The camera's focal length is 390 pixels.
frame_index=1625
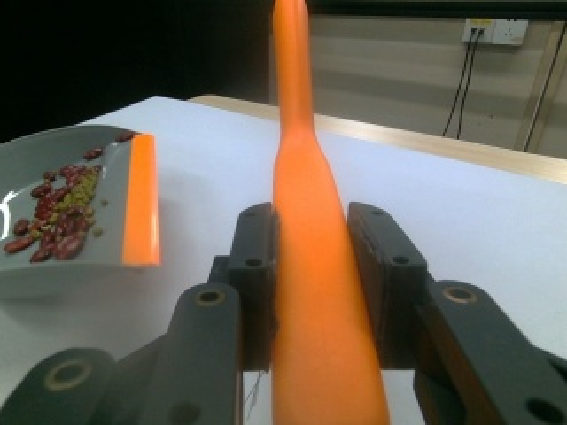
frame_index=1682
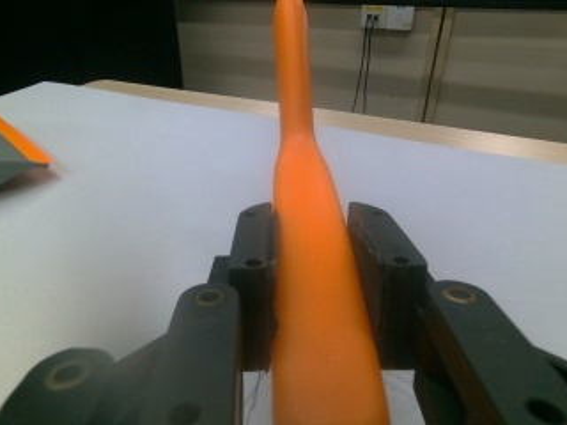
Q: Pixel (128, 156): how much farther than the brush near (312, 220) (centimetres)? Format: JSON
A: {"estimate_cm": 25.5}
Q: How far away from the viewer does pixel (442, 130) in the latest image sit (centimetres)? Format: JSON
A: {"estimate_cm": 44.7}
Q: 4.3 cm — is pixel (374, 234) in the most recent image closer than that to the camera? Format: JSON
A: {"estimate": false}
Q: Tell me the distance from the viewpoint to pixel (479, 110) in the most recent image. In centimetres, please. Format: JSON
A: {"estimate_cm": 135.6}
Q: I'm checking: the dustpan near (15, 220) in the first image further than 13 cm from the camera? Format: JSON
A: {"estimate": true}
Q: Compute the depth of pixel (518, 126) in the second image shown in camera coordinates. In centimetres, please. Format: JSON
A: {"estimate_cm": 132.8}
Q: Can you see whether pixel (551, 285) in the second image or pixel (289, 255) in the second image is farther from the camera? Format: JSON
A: {"estimate": "pixel (551, 285) in the second image"}
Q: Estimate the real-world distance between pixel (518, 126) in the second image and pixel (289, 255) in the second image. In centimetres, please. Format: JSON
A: {"estimate_cm": 150.2}
